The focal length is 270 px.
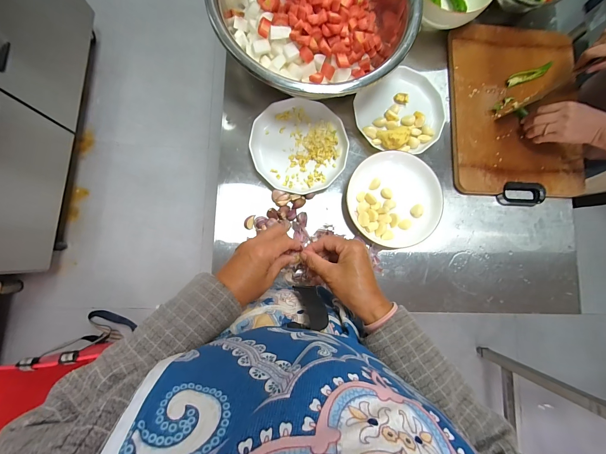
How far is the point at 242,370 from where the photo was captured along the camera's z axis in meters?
0.199

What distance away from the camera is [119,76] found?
1292mm

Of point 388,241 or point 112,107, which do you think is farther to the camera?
point 112,107

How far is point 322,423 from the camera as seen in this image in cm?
15.8

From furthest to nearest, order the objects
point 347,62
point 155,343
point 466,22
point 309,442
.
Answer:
point 466,22, point 347,62, point 155,343, point 309,442

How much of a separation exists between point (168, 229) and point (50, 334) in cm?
62.7

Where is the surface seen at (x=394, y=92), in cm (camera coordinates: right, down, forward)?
(20.7, -30.4, 62.0)

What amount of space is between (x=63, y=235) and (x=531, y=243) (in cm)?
169.2

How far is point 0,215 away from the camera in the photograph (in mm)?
916

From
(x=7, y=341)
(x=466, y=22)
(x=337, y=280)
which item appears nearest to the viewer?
(x=337, y=280)

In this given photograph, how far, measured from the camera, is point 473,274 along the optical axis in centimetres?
59.3

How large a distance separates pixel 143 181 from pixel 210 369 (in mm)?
1375

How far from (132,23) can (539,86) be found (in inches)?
63.13

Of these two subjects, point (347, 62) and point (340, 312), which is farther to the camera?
point (347, 62)

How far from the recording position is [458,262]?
59.6cm

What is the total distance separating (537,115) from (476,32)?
0.800 ft

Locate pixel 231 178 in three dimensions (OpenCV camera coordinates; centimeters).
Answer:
(-14.8, -10.0, 56.9)

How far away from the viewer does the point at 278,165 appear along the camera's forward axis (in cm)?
57.6

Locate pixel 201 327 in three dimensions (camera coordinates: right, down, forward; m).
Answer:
(-0.117, 0.115, 0.314)

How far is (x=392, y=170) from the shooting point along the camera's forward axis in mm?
565

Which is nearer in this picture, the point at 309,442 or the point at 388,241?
the point at 309,442

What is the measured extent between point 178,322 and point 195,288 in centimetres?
4.2

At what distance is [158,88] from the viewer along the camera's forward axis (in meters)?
1.318
